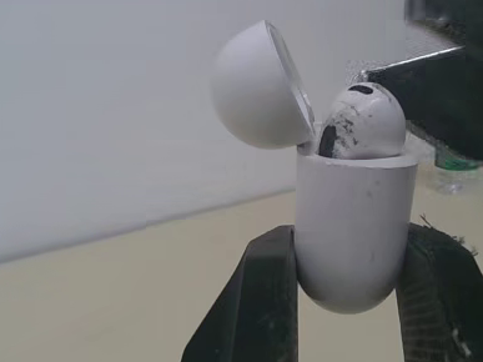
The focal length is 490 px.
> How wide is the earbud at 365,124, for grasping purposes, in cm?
1.3 centimeters.
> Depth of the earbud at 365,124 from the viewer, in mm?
79 millimeters.
